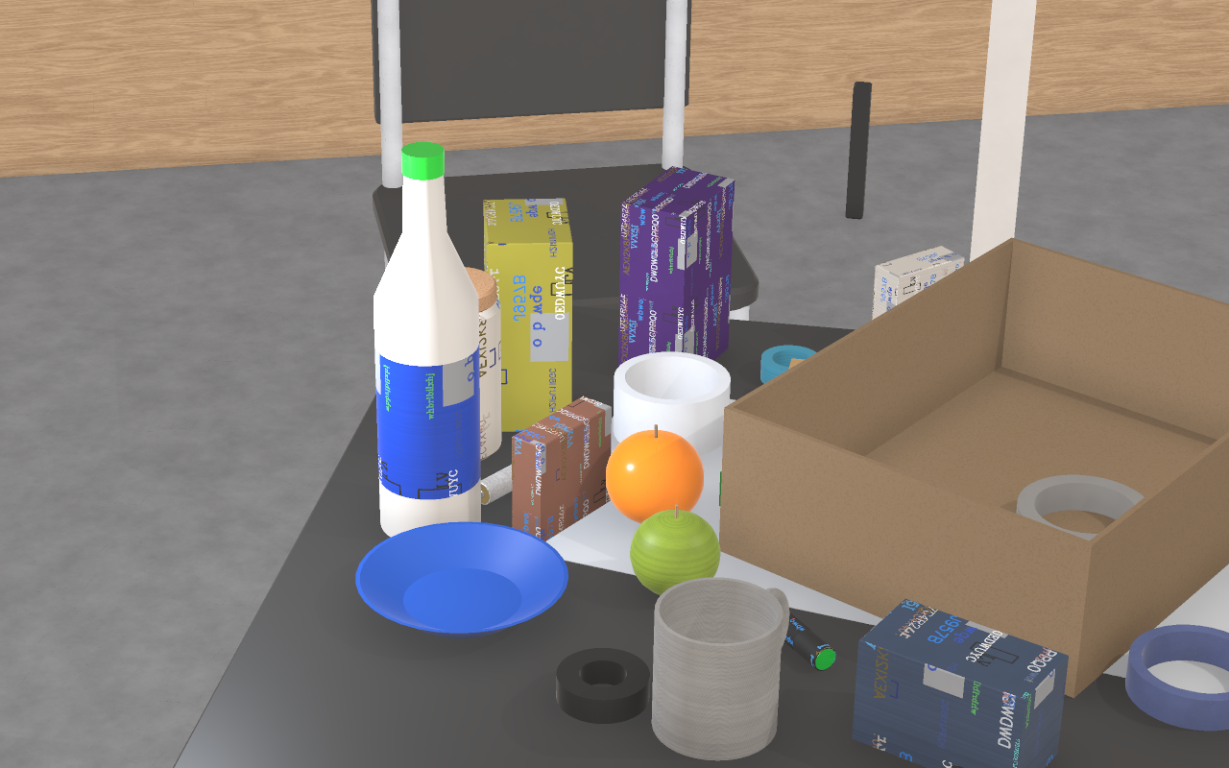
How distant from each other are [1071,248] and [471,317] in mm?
2679

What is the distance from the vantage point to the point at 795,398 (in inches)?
74.20

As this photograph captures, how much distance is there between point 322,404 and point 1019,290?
1.845 m

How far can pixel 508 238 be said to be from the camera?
1.966 meters

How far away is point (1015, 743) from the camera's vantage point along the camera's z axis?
5.193ft

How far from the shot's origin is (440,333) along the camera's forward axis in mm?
1793

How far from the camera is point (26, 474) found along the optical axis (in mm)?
3571

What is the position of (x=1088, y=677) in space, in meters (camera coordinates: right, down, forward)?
(0.322, 0.200, 1.714)

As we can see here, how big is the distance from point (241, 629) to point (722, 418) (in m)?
1.370

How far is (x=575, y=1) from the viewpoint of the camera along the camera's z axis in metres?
3.282

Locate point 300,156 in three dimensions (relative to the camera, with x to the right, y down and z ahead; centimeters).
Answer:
(-57.8, -41.9, 463.2)

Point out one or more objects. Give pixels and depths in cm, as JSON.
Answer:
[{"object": "mug", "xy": [717, 679], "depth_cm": 160.8}]

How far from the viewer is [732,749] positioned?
5.360ft

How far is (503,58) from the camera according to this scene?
329.8cm

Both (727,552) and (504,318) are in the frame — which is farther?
(504,318)

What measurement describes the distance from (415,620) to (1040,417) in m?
0.585

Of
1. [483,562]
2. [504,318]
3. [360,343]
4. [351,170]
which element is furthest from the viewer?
[351,170]

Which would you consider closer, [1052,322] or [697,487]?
[697,487]
